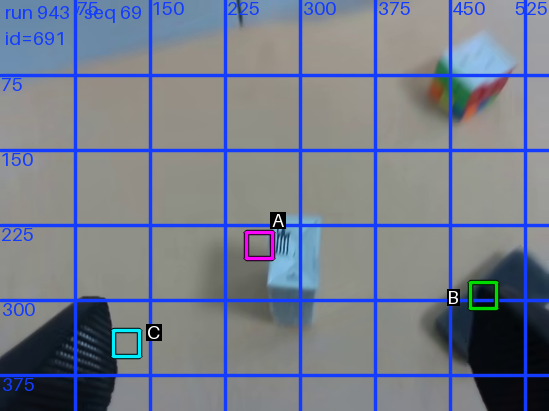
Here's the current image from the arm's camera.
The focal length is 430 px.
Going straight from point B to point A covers 11.8 in.
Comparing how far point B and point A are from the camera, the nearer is point B.
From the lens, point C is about 14.0 in away.
